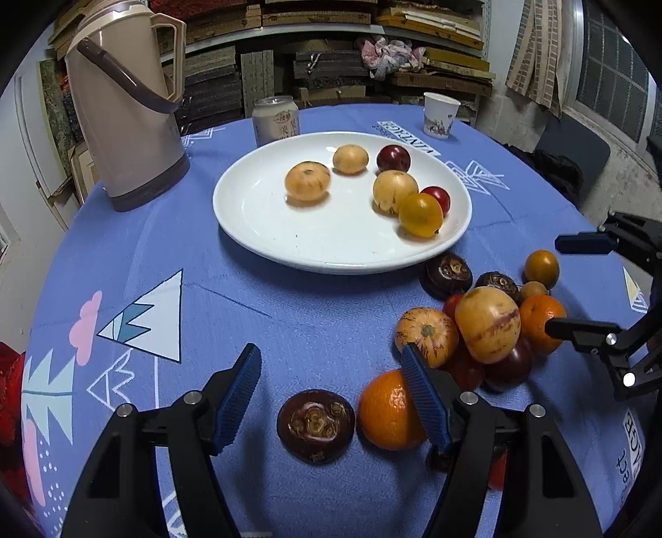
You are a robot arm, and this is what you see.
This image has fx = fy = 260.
Operator: Compare the depth of point x=244, y=442 and point x=434, y=100; which is closer to the camera?
Robot: Point x=244, y=442.
Operator: From the viewpoint of this shot, is point x=481, y=91 under 70 centimeters away?
Robot: No.
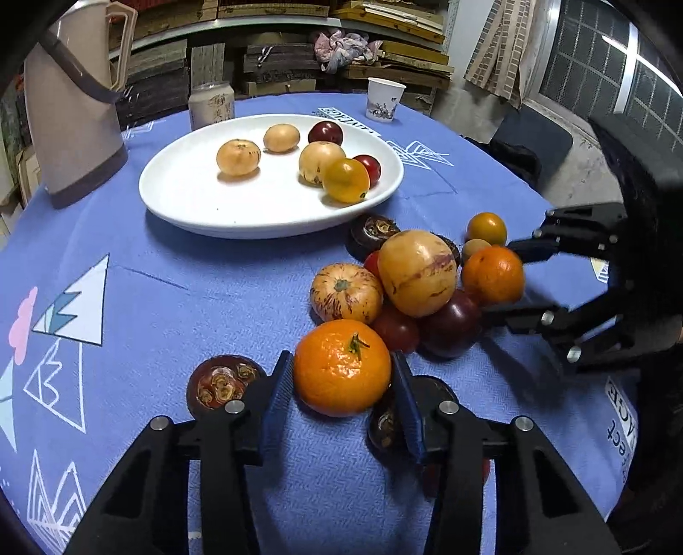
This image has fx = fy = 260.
Operator: Compare the depth of point x=176, y=322 and point x=387, y=463; which is closer to the camera?
Robot: Point x=387, y=463.
Operator: From the viewpoint of this shot, is point x=120, y=331 under 20 centimeters away?
Robot: Yes.
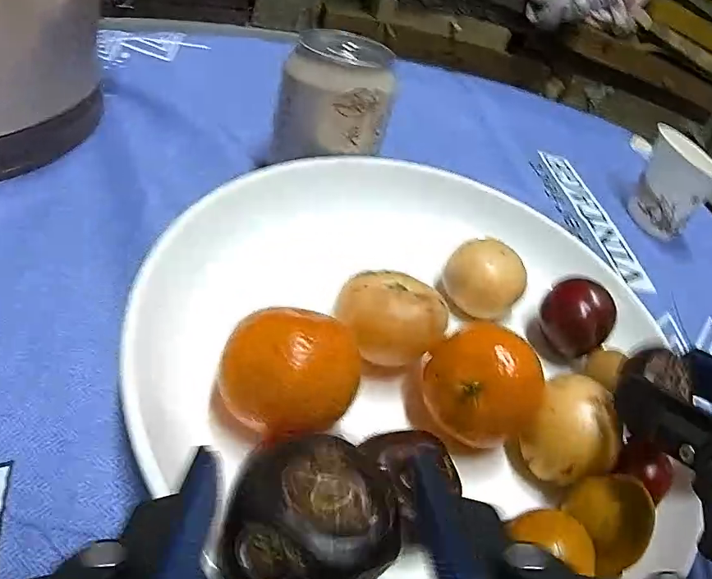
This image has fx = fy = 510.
Operator: Compare the depth of point x=112, y=454 and point x=450, y=287; which is closer to the camera?
Robot: Point x=112, y=454.
Operator: From the viewpoint of this shot, is point x=62, y=266 under 10 centimeters away?
Robot: No.
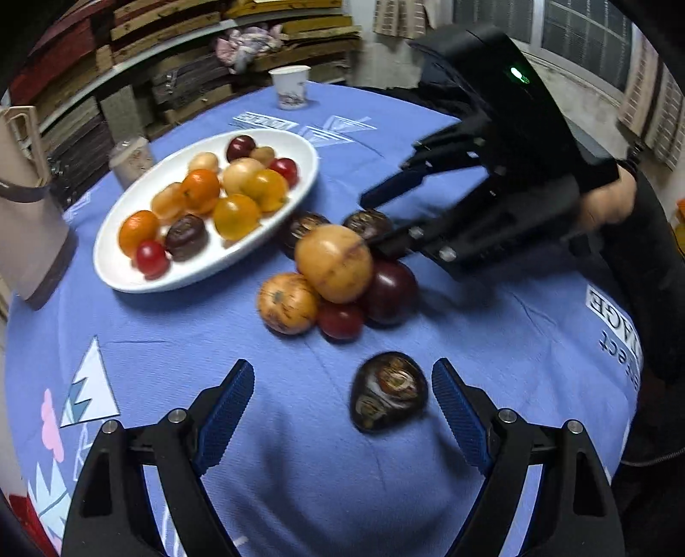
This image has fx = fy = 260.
Operator: Compare the depth of point x=540, y=335 and point x=388, y=136; which is closer to the camera?
Robot: Point x=540, y=335.
Operator: From the viewpoint of this shot, is point x=371, y=466 under 20 centimeters away?
Robot: Yes.
